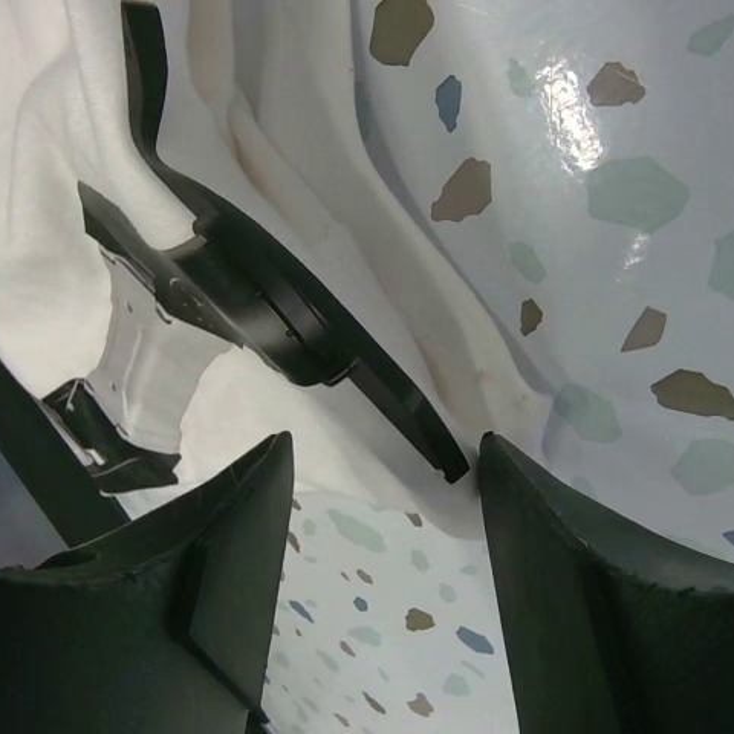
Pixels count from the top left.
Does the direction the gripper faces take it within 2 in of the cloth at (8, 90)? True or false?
false

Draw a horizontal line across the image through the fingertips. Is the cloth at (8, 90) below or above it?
In the image, the cloth at (8, 90) is above the fingertips.

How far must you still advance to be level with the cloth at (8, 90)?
9.2 cm more.

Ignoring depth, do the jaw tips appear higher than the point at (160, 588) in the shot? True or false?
True.

